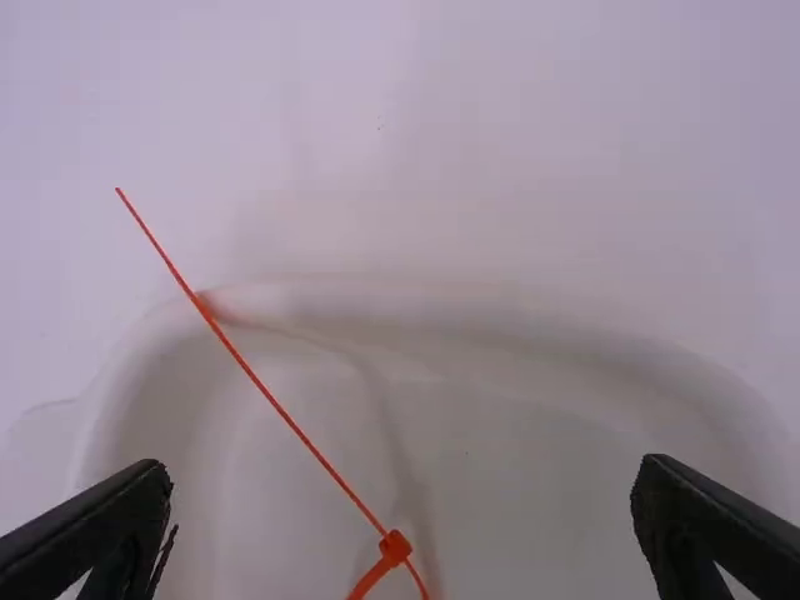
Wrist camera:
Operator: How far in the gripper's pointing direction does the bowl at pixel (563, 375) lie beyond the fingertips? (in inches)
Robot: approximately 2.3 inches
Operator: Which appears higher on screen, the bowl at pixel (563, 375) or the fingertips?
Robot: the bowl at pixel (563, 375)
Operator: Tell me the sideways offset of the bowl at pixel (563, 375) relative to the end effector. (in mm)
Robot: right 50 millimeters
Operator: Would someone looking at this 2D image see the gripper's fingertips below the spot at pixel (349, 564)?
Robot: no
